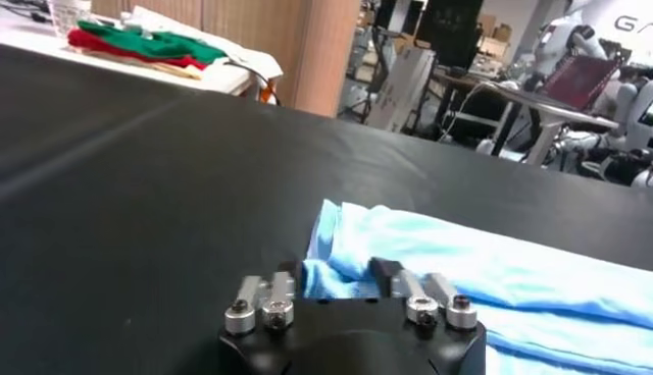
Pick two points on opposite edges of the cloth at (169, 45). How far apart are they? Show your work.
True span: about 24.3 cm
Endpoints: (99, 37), (225, 53)
Span in pixels = sqrt((225 - 99)^2 + (53 - 37)^2) = 127 px
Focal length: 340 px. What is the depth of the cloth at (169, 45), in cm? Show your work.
Distance from the camera = focal length * true span / span in pixels = 340 * 24.3 / 127 = 65.1 cm
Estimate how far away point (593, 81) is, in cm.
152.8
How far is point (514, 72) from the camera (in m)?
2.860
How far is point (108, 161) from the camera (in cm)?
30.0
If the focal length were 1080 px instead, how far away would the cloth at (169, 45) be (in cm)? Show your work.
Distance from the camera = focal length * true span / span in pixels = 1080 * 24.3 / 127 = 206.6 cm
